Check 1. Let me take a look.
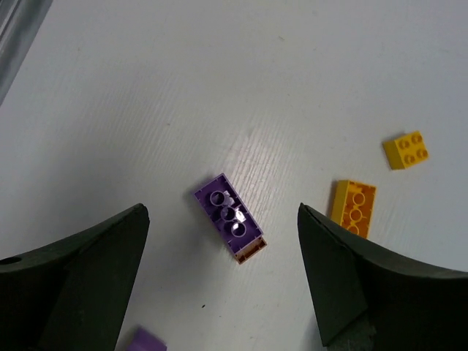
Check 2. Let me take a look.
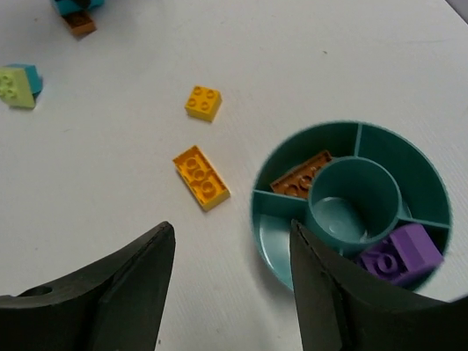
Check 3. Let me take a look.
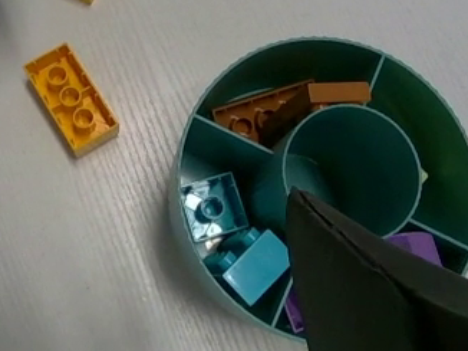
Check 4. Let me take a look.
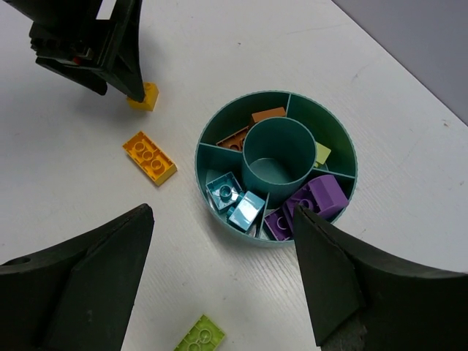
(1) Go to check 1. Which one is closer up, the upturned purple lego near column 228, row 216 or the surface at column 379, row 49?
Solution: The upturned purple lego near column 228, row 216
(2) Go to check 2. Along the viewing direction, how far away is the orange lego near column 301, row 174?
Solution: Approx. 32.3 cm
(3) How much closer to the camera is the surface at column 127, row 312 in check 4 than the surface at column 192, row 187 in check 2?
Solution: 24.6 cm
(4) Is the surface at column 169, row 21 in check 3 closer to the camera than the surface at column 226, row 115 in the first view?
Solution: No
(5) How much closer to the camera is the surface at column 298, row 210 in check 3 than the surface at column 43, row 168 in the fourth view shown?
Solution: 22.0 cm
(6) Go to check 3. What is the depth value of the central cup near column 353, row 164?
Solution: Approx. 30.7 cm
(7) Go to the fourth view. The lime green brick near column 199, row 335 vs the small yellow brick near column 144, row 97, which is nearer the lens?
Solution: The lime green brick
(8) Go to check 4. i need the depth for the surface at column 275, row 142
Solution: Approx. 29.0 cm
